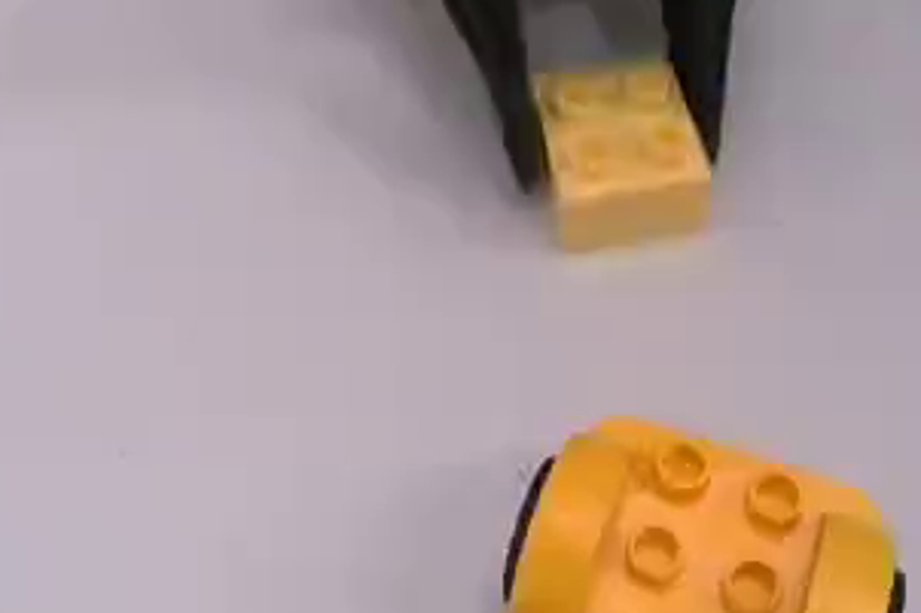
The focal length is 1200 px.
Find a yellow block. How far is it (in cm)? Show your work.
Position in the image: (620, 138)
Edges: (614, 72), (639, 241)
Span in pixels = √((639 - 614)² + (241 - 72)²) = 171 px
Actual span ≈ 3.8 cm
Depth = focal length · actual span / span in pixels = 1200 · 3.8 / 171 = 26.7 cm
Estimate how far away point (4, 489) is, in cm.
23.3
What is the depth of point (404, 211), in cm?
27.0
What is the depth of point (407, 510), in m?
0.225
